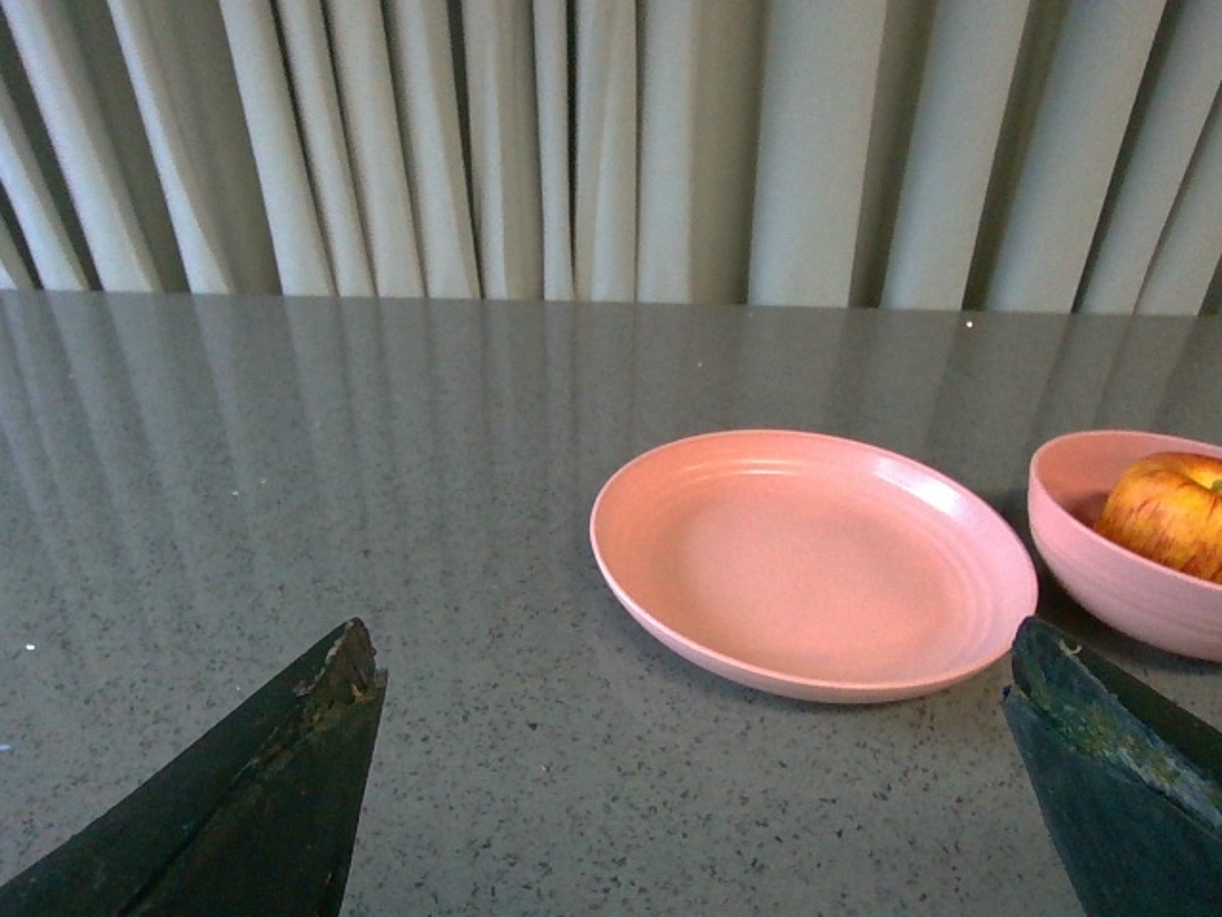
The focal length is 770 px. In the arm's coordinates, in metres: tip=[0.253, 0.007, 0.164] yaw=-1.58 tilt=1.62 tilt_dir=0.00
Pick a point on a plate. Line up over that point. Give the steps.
Plate: pixel (812, 560)
Going straight down, the gripper lands: below the image
Error right in the image ~ 0.092 m
Error up in the image ~ 0.223 m
Image right, in the arm's axes = (cos(yaw), sin(yaw)) = (cos(-1.58), sin(-1.58)) = (-0.009, -1.000)
Image up, in the arm's axes = (-sin(yaw), cos(yaw)) = (1.000, -0.009)
Move = error right * image right + error up * image up = 0.092 * (-0.009, -1.000) + 0.223 * (1.000, -0.009) = (0.222, -0.094) m
New position = tip + move = (0.253, 0.007) + (0.222, -0.094) = (0.475, -0.087) m
Length of the move = sqrt(0.222**2 + (-0.094)**2) = 0.241 m
Already lined up (within 0.02 m)? 0.241 >= 0.02, so no
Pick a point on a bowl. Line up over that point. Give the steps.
Bowl: pixel (1127, 572)
Going straight down, the gripper lands: below the image
Error right in the image ~ 0.188 m
Error up in the image ~ 0.153 m
Image right, in the arm's axes = (cos(yaw), sin(yaw)) = (cos(-1.58), sin(-1.58)) = (-0.009, -1.000)
Image up, in the arm's axes = (-sin(yaw), cos(yaw)) = (1.000, -0.009)
Move = error right * image right + error up * image up = 0.188 * (-0.009, -1.000) + 0.153 * (1.000, -0.009) = (0.151, -0.189) m
New position = tip + move = (0.253, 0.007) + (0.151, -0.189) = (0.404, -0.182) m
Length of the move = sqrt(0.151**2 + (-0.189)**2) = 0.242 m
Already lined up (within 0.02 m)? 0.242 >= 0.02, so no
